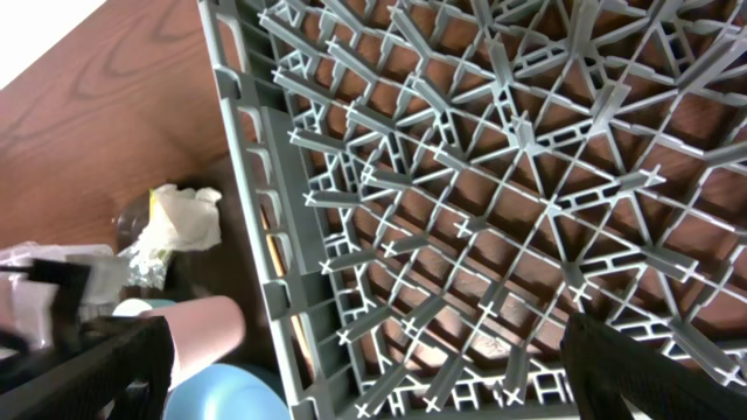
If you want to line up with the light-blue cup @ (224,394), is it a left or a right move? Left.
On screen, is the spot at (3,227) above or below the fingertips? Above.
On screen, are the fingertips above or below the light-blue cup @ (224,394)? Above.
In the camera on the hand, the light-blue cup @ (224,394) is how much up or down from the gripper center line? Down 30.3 cm.
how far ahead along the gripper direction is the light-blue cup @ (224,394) 23.0 cm.
